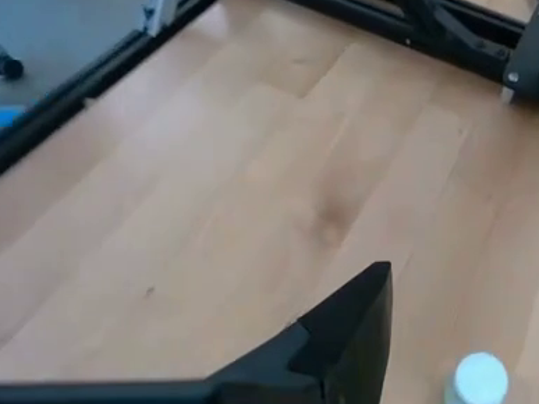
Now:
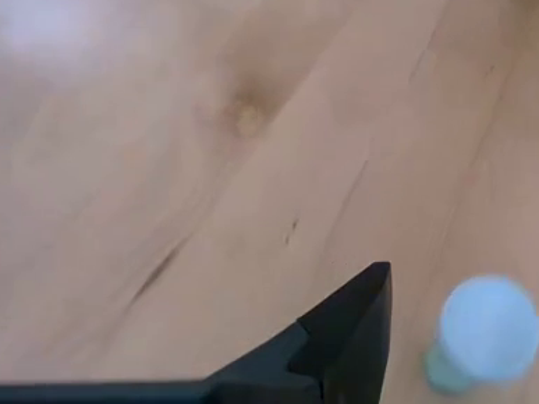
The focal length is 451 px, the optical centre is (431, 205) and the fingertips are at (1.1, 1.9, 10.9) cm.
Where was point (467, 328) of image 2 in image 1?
[469, 381]
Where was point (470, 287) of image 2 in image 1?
[471, 362]
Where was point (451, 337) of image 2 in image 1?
[460, 385]
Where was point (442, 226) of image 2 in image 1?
[455, 311]
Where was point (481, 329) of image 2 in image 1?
[476, 384]
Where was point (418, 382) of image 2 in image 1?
out of view
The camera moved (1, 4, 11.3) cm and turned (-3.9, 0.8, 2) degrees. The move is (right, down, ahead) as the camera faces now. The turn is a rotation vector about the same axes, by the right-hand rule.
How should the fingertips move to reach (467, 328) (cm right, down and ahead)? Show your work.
In image 1: (469, 381)
Lens distortion: small, but the parallax is too slight for a reliable depth
Estimated depth ≈ 11.4 cm
Right of the camera = (x - centre x) × depth / focal length = (467 - 431) × 11.4 / 451 = 0.9 cm
Down from the camera = (y - centre y) × depth / focal length = (328 - 205) × 11.4 / 451 = 3.1 cm
From the fingertips = (right, down, depth) - fingertips = (0.9, 3.1, 11.4) - (1.1, 1.9, 10.9) = (-0.2, 1.2, 0.5) cm
Would closing now pinch that exact spot? maybe
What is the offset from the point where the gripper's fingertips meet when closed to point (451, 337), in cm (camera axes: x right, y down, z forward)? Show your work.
In image 1: (460, 385)
Lens distortion: small, but the parallax is too slight for a reliable depth
Estimated depth ≈ 11.3 cm
Right of the camera = (x - centre x) × depth / focal length = (451 - 431) × 11.3 / 451 = 0.5 cm
Down from the camera = (y - centre y) × depth / focal length = (337 - 205) × 11.3 / 451 = 3.3 cm
From the fingertips = (right, down, depth) - fingertips = (0.5, 3.3, 11.3) - (1.1, 1.9, 10.9) = (-0.6, 1.4, 0.4) cm
Would closing now pinch that exact spot? maybe
